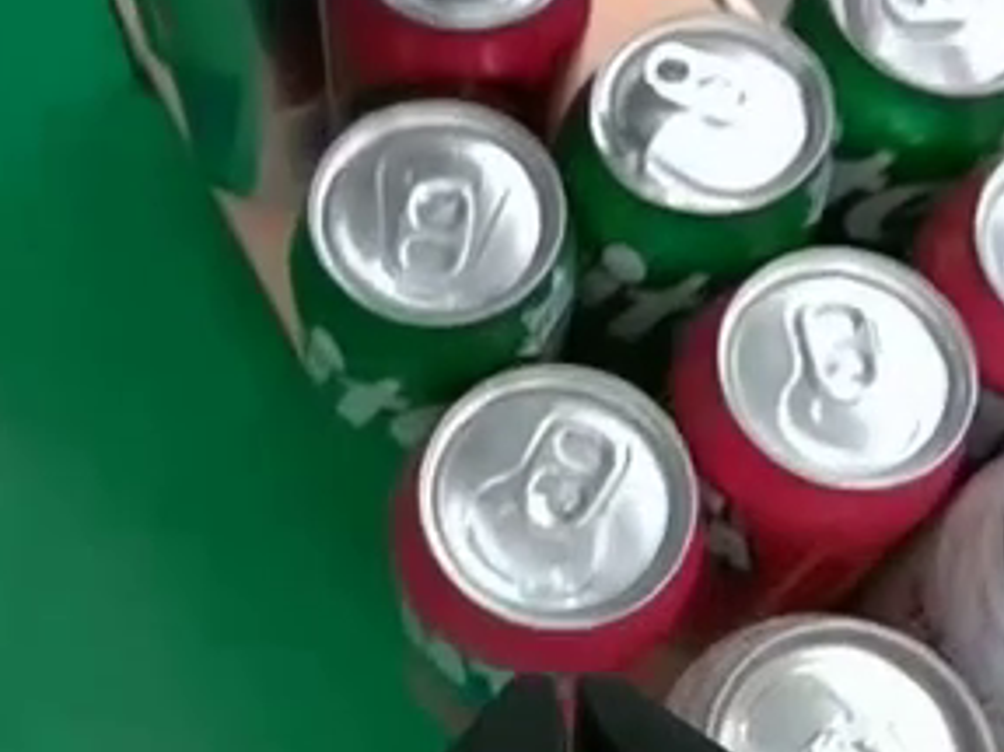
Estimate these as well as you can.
Input: Moving sideways at a steady speed, the green can located at [925, 15] would exit the picture slowest by heading which way, right or left? Format: JSON
Output: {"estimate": "left"}
Input: If this image were split down the middle into two tiles, which tile would hold the red can located at [823, 369], right or left? Format: JSON
Output: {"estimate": "right"}
Input: Moving sideways at a steady speed, the green can located at [925, 15] would exit the picture quickest by heading which way, right or left? Format: JSON
Output: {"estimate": "right"}
